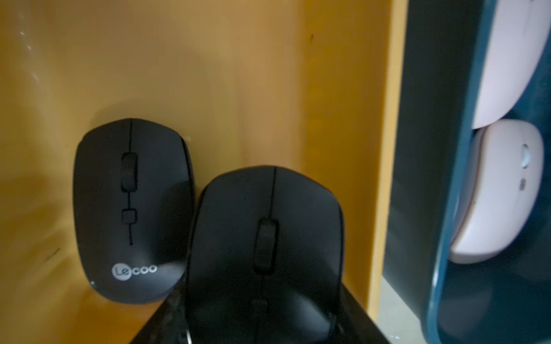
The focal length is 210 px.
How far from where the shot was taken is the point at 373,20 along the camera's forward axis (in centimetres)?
7.3

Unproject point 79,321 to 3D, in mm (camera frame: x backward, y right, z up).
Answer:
(-114, -110, -79)

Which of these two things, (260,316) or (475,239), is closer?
(260,316)

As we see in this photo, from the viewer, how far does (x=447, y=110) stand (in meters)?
0.089

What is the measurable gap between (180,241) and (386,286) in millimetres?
174

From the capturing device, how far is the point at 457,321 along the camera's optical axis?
0.151 m

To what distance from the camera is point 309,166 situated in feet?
0.427

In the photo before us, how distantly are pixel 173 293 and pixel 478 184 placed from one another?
19.7cm

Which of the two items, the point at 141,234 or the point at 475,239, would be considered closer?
the point at 141,234

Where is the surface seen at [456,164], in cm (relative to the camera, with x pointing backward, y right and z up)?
(-8.9, 7.1, 0.3)

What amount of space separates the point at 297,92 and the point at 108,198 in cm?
10.9

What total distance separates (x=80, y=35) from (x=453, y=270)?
28.8 centimetres

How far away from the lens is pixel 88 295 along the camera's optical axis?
0.398 ft

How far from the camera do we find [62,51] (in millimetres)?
92

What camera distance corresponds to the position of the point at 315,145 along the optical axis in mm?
121

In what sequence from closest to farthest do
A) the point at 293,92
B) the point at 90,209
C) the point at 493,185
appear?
the point at 90,209 → the point at 293,92 → the point at 493,185

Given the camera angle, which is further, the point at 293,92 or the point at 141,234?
the point at 293,92

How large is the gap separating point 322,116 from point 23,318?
0.530ft

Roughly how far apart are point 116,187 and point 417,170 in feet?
0.469

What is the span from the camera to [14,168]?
0.291 ft

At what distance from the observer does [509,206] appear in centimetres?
16.1

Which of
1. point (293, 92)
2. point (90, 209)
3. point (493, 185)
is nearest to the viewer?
point (90, 209)

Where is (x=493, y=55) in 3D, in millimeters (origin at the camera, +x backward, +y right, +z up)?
(-124, 118, 59)
